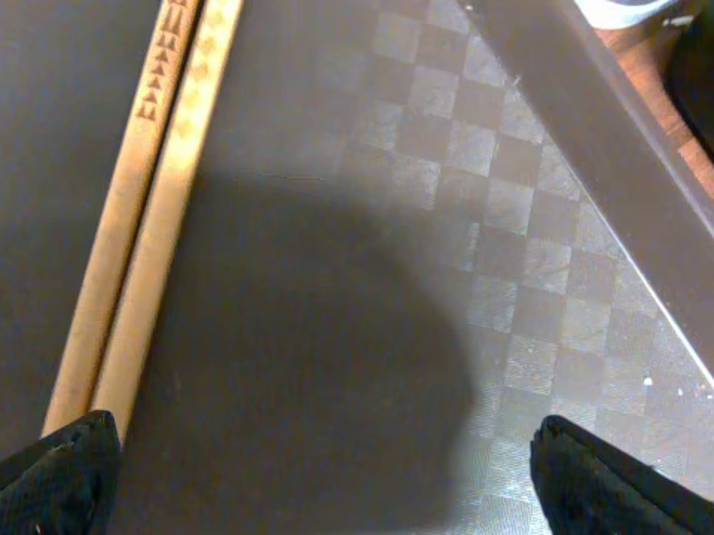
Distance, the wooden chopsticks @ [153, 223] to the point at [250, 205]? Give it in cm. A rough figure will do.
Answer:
2cm.
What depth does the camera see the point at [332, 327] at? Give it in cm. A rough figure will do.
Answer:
11cm.
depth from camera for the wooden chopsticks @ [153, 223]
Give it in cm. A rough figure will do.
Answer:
11cm.
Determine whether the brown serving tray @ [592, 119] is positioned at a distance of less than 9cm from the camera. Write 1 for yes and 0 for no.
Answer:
0
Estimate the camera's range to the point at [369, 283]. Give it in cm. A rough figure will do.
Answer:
12cm.
